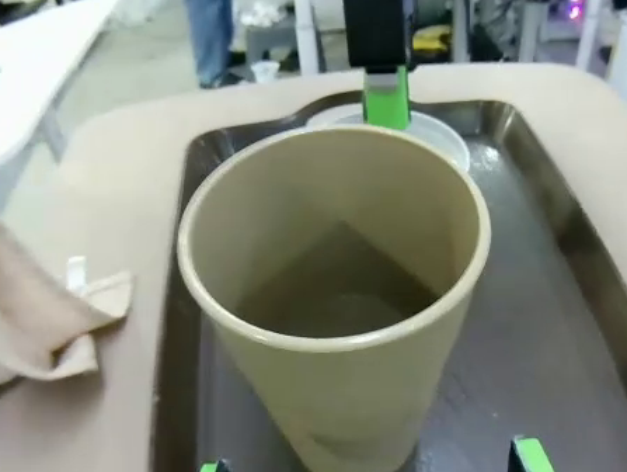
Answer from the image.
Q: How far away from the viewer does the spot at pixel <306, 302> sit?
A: Around 0.216 metres
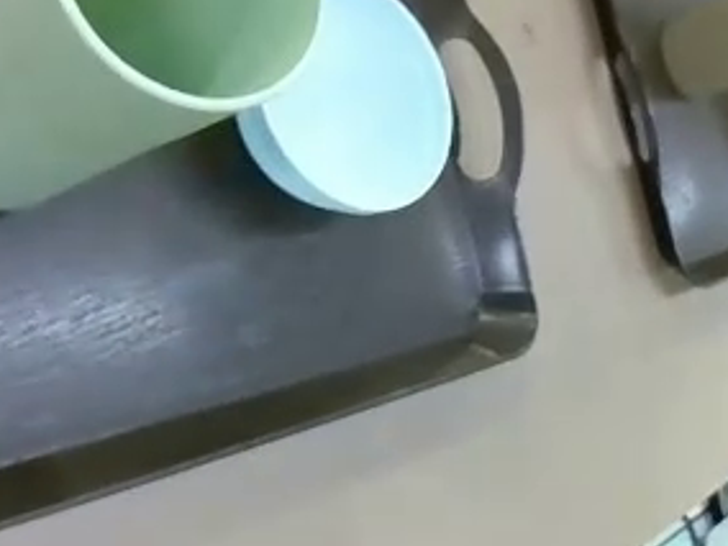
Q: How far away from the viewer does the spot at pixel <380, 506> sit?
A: Around 0.456 metres
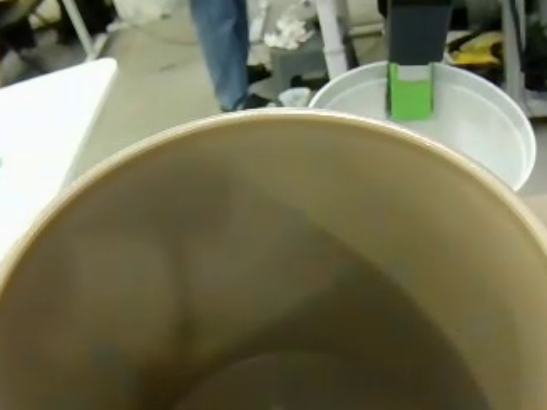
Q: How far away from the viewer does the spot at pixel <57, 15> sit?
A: Around 3.470 metres
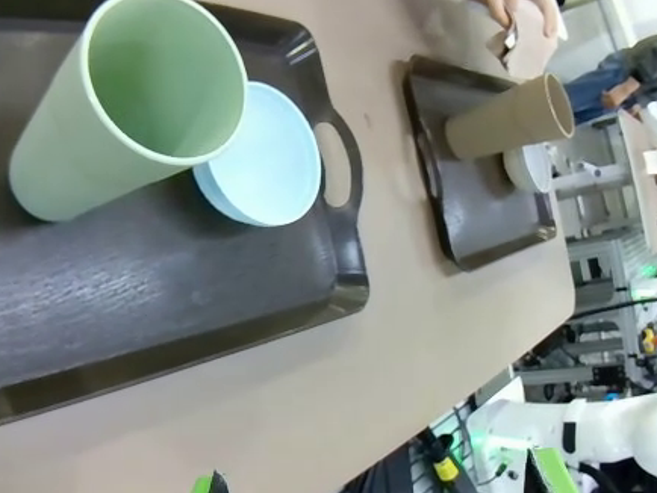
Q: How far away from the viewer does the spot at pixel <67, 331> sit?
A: Around 0.326 metres
